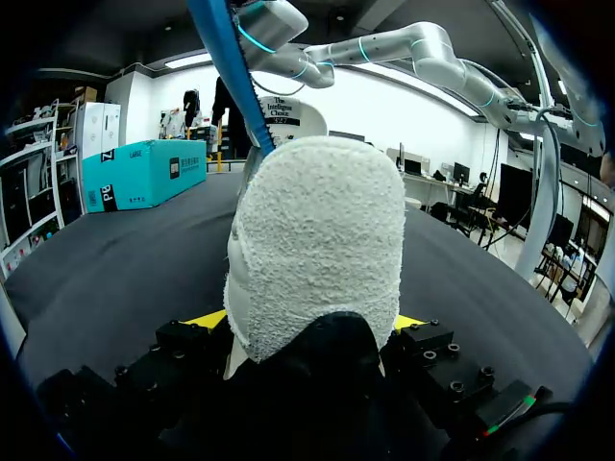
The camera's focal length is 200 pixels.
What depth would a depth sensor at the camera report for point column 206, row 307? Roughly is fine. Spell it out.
fourteen centimetres
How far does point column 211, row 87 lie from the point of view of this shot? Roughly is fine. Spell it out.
two hundred forty-two centimetres
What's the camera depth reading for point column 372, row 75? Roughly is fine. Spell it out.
two hundred fifty-five centimetres
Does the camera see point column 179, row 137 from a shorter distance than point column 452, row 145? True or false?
true
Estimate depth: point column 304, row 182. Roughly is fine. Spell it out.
six centimetres
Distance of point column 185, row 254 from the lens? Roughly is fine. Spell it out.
twenty-one centimetres
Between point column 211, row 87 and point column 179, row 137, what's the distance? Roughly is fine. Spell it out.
one hundred centimetres
